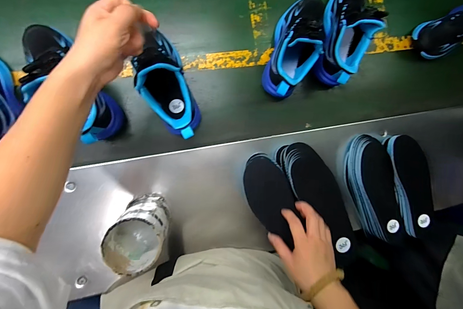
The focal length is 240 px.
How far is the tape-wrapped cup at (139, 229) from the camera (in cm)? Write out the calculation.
Endpoints: (164, 197), (108, 266)
True size: about 15.1 cm
Size in pixels = sqrt((164 - 108)^2 + (266 - 197)^2) = 89 px
Depth = focal length * true size / size in pixels = 240 * 15.1 / 89 = 40.7 cm
